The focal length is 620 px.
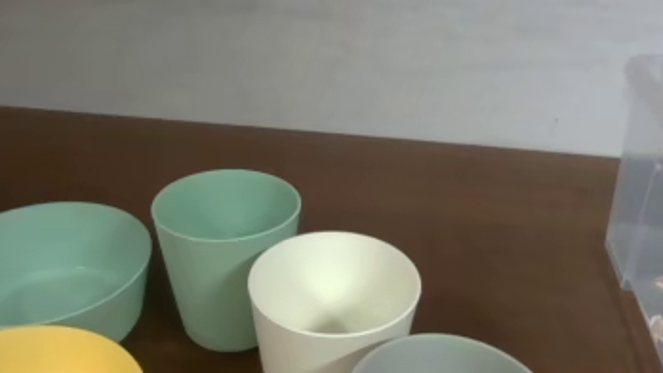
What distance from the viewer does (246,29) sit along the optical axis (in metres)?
0.599

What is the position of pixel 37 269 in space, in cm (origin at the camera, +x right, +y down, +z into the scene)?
(-18.7, 5.3, 39.5)

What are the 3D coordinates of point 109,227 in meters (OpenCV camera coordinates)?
(-0.140, 0.026, 0.394)

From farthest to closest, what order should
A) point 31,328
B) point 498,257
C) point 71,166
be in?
point 71,166, point 498,257, point 31,328

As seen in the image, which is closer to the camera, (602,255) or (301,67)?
(602,255)

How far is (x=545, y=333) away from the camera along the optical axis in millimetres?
371

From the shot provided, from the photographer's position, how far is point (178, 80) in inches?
24.86

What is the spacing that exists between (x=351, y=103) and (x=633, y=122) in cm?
28.8

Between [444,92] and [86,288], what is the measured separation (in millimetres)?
370

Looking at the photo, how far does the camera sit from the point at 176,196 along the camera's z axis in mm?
347

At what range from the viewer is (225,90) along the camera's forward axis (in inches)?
24.76

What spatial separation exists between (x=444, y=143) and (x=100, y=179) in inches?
12.73

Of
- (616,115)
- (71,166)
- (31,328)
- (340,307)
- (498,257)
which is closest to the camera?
(31,328)

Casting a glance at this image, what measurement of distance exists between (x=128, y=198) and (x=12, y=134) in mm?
189

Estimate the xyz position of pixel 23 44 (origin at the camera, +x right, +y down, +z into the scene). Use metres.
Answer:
(-0.310, -0.143, 0.637)

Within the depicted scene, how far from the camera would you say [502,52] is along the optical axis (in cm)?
57.6

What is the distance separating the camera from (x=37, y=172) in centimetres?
54.0

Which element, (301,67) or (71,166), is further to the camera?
(301,67)

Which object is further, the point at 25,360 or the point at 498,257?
the point at 498,257

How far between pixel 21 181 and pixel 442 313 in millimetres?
365

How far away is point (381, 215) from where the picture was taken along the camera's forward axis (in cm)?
49.2

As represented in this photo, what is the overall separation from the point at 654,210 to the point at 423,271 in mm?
151

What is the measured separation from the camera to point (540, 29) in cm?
56.2
